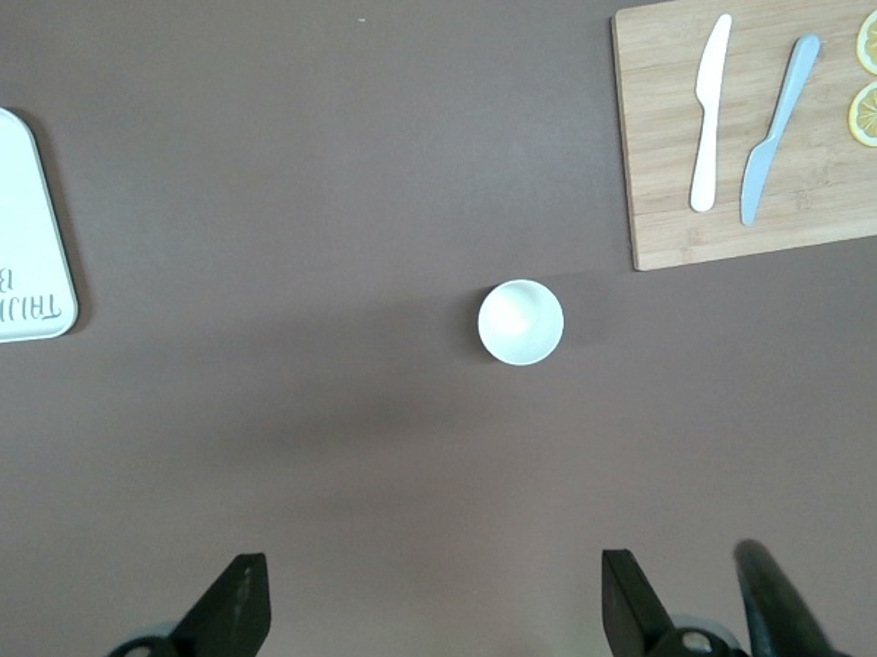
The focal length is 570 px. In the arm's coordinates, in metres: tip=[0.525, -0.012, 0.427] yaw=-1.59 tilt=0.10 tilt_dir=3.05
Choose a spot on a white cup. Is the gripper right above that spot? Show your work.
White cup: pixel (519, 315)
Where the gripper would land: (459, 320)
Gap right in the picture ≈ 0.059 m
Gap up in the picture ≈ 0.007 m
Picture right, in the arm's axes = (cos(yaw), sin(yaw)) = (cos(-1.59), sin(-1.59)) = (-0.019, -1.000)
Picture up, in the arm's axes = (-sin(yaw), cos(yaw)) = (1.000, -0.019)
Move = gap right × picture right + gap up × picture up = 0.059 × (-0.019, -1.000) + 0.007 × (1.000, -0.019) = (0.006, -0.059) m
New position = tip + move = (0.525, -0.012) + (0.006, -0.059) = (0.531, -0.071) m
Distance to move = √(0.006² + (-0.059)²) = 0.059 m
Lined up (within 0.02 m)? 0.059 ≥ 0.02, so no
